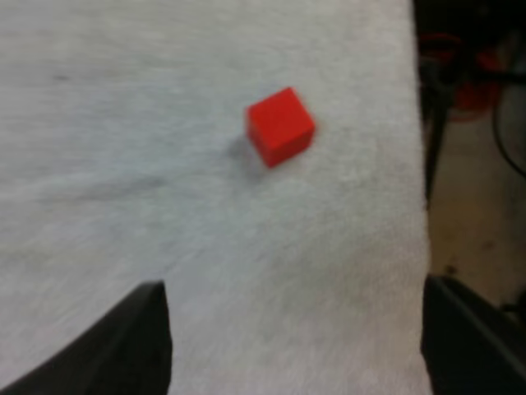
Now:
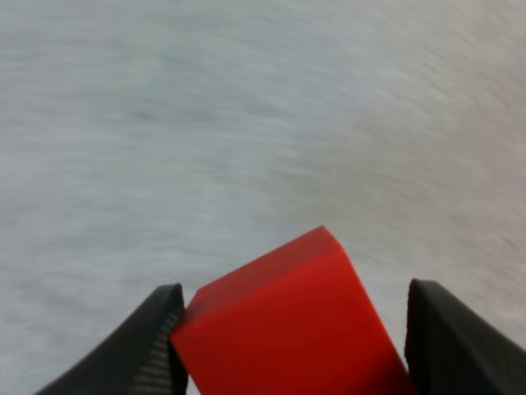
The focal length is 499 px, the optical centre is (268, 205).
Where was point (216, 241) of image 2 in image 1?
[104, 165]
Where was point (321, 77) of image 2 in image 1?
[169, 35]
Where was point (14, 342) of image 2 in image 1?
out of view
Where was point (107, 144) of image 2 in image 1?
[4, 106]
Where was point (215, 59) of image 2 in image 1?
[85, 33]
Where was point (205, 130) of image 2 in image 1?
[84, 84]
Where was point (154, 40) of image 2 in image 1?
[34, 26]
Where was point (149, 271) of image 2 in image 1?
[51, 197]
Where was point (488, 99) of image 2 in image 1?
[295, 34]
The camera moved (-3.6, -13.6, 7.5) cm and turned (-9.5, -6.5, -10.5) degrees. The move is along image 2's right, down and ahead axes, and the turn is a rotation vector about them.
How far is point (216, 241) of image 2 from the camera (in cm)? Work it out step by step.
Match in image 1: (104, 165)
Lens distortion: small
Without the rotation = (104, 165) rotated by (9.5, 6.5, 10.5) degrees = (178, 58)
Disparity in y = 58 - 241 = -183 px
Pixels from centre = 58 - 205 = -147 px
Depth = (focal length × move down - pixels from centre × move ahead) / disparity = (499 × (-13.6) - (-147) × 7.5) / (-183) = (-6786.4 - (-1102.5)) / (-183) = -5683.9 / (-183) = 31.1 cm
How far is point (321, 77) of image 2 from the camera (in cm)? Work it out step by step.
Match in image 1: (169, 35)
Lens distortion: small
Without the rotation = (169, 35) rotated by (9.5, 6.5, 10.5) degrees = (264, -72)
Disparity in y = -72 - 77 = -149 px
Pixels from centre = -72 - 205 = -277 px
Depth = (focal length × move down - pixels from centre × move ahead) / disparity = (499 × (-13.6) - (-277) × 7.5) / (-149) = (-6786.4 - (-2077.5)) / (-149) = -4708.9 / (-149) = 31.6 cm
